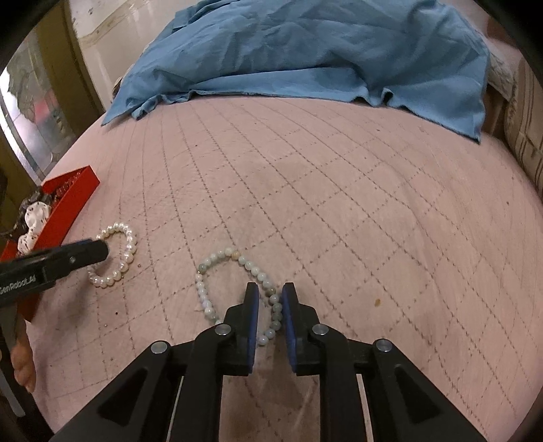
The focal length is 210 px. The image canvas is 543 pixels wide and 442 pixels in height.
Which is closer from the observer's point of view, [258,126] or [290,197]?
[290,197]

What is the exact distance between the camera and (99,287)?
0.14 meters

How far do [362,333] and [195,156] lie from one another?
0.23 metres

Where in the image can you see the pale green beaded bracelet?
(217, 256)

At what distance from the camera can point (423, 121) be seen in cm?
23.9

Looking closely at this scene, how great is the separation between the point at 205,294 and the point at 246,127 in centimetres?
21.7

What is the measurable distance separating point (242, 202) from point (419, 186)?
0.555ft

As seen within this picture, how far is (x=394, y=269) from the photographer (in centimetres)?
12.0

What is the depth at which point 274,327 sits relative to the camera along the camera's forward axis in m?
0.11

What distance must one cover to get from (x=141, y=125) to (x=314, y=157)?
39.1 centimetres

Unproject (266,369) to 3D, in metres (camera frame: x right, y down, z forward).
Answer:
(-0.001, 0.073, 0.097)

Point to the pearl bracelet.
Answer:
(130,245)

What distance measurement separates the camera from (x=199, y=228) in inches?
6.30

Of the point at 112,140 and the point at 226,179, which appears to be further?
the point at 112,140

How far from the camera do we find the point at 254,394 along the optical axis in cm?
8.8

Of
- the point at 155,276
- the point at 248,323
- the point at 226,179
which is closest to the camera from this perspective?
the point at 248,323

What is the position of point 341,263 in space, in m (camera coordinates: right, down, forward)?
(0.048, 0.019, 0.129)

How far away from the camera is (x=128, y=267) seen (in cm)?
14.5

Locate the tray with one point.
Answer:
(73, 200)

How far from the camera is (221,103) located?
326 millimetres
